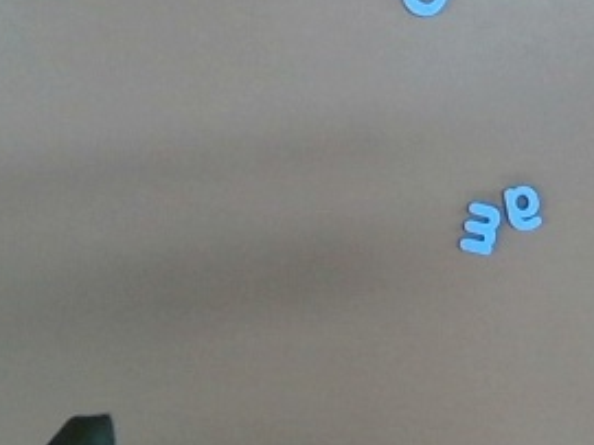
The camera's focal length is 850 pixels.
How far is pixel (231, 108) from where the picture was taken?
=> 63.0 cm
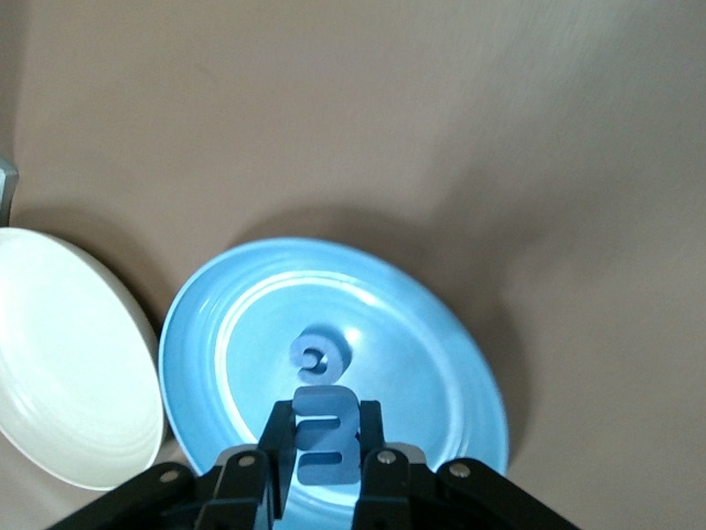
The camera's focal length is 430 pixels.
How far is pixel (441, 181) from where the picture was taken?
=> 19.2 cm
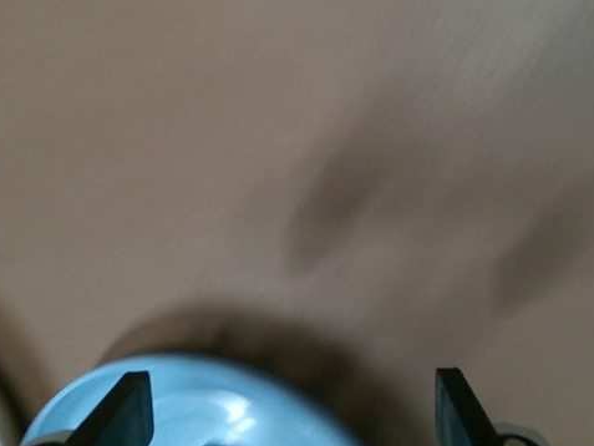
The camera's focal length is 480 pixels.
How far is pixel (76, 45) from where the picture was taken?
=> 21.0 cm
